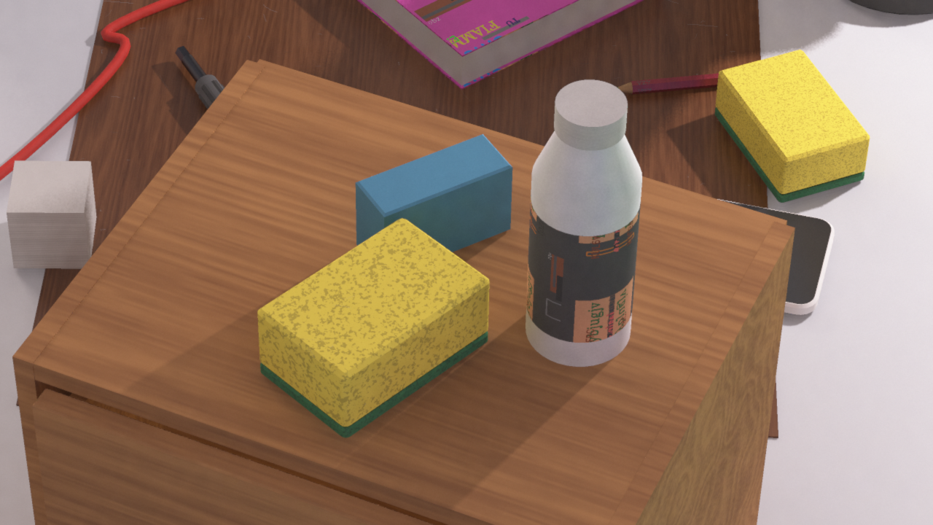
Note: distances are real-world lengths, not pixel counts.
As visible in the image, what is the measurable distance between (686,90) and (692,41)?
0.157ft

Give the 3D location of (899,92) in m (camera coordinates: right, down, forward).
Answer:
(0.268, -0.105, 1.775)

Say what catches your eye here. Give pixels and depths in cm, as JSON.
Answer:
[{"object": "bottle", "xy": [584, 230], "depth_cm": 120.4}, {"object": "sponge", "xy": [373, 327], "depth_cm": 122.2}]

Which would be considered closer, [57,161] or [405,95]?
[57,161]

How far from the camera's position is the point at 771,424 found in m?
1.569

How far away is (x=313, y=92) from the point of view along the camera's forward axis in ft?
4.567

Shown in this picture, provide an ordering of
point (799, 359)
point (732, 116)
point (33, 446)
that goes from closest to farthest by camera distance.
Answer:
point (33, 446)
point (799, 359)
point (732, 116)

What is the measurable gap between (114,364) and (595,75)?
1.952ft

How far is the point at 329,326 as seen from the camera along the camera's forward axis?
4.009ft

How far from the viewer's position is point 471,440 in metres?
1.229

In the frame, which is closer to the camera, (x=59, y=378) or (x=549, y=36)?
(x=59, y=378)

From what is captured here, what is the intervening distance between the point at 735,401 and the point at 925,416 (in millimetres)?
291

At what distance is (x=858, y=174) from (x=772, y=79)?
78 millimetres

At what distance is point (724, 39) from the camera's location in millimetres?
1808

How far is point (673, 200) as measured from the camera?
1.340 meters

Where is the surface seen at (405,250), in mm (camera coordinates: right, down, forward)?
(-27, -5, 1256)

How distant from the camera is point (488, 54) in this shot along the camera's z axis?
5.805ft

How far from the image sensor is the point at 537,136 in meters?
1.739
